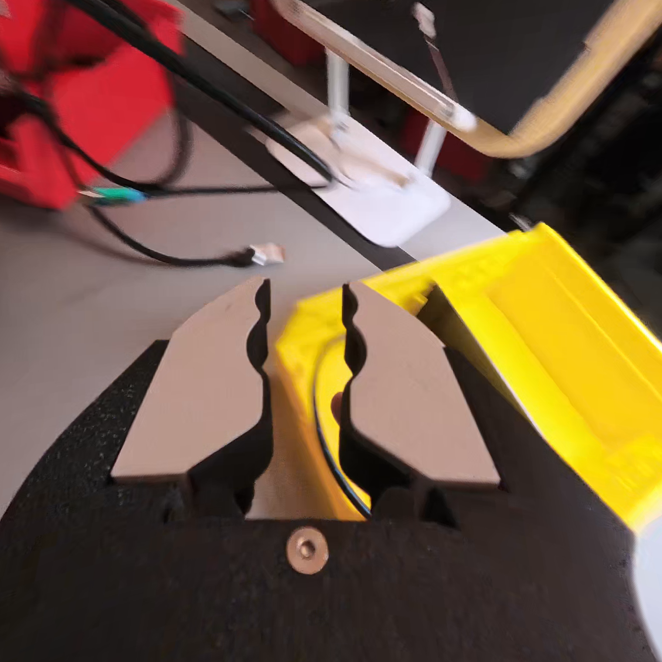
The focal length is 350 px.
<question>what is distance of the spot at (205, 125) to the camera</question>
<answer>45.9 cm.</answer>
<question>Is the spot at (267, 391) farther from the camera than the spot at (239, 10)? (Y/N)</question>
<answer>N.</answer>
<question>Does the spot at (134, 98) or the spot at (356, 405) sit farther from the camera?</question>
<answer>The spot at (134, 98).</answer>
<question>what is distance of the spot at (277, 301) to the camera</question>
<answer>36.8 cm.</answer>
